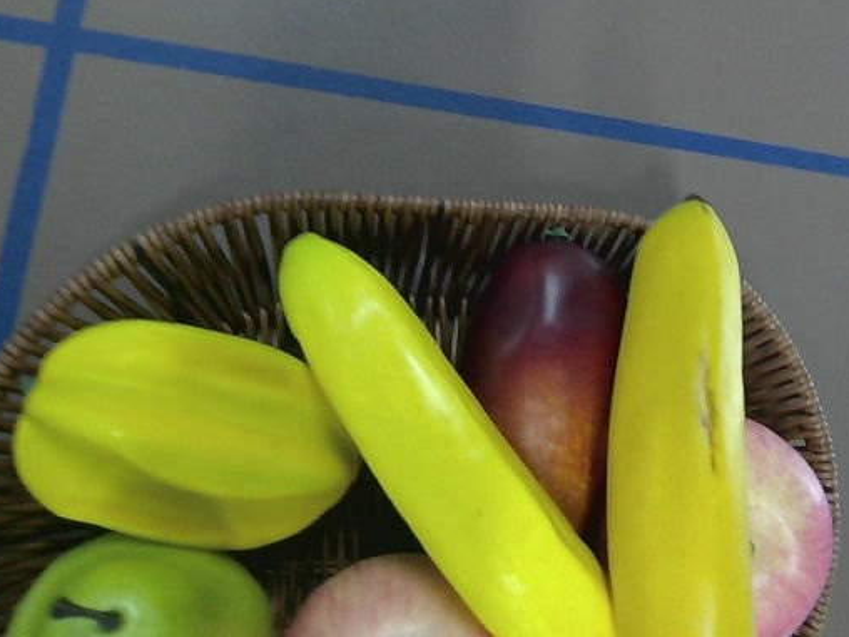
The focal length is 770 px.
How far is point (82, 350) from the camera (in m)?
0.206
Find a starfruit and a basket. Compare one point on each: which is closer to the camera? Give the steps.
Starfruit: pixel (177, 428), depth ≈ 20.5 cm
Basket: pixel (194, 254), depth ≈ 24.9 cm
Compare the depths: 20.5 < 24.9
Answer: starfruit
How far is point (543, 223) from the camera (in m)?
0.260
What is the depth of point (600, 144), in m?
0.329
